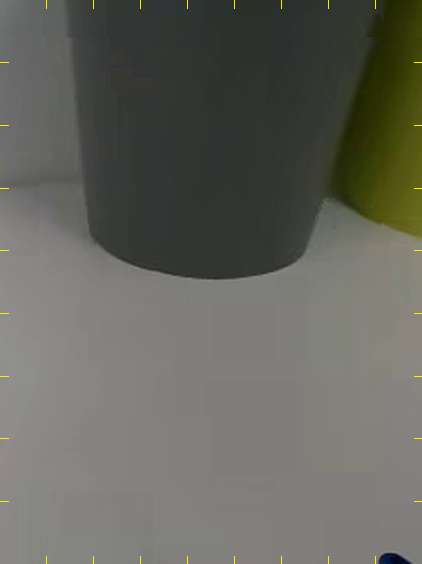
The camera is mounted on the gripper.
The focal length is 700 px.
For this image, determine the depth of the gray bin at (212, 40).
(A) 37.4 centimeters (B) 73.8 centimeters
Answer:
A
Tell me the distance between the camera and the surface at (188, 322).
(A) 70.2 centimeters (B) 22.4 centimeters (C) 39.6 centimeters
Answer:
C
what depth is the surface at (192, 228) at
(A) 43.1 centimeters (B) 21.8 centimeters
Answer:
A
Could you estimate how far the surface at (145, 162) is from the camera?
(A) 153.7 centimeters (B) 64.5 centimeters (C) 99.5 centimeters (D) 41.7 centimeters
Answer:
D
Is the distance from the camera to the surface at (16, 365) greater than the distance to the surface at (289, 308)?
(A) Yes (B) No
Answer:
B
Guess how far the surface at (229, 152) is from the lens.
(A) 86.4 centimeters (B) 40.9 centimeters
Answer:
B
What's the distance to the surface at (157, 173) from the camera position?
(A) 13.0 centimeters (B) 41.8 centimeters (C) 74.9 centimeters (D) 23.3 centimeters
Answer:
B
